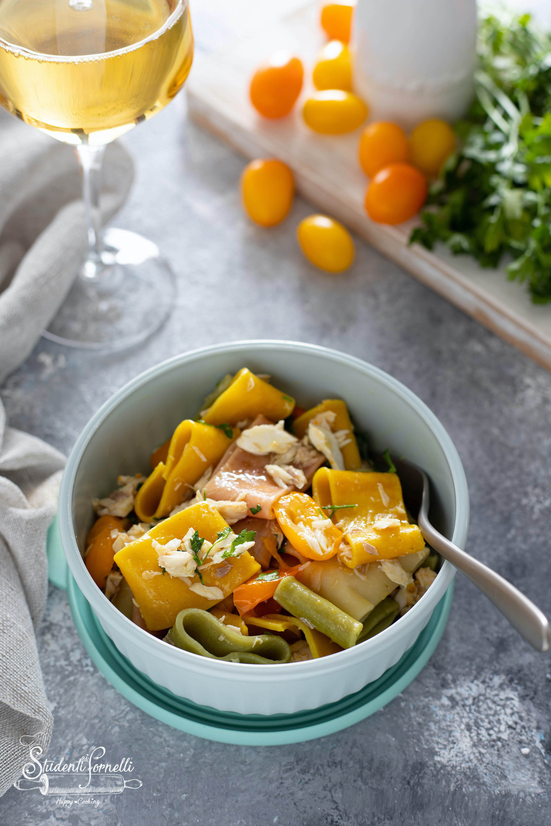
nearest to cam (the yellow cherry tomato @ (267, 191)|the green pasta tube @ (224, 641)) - the green pasta tube
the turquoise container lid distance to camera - 39.9 cm
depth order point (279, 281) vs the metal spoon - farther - point (279, 281)
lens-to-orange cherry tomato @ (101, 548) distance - 40.6 cm
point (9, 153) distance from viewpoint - 54.0 cm
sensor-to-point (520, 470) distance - 50.3 cm
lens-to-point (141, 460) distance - 45.3 cm
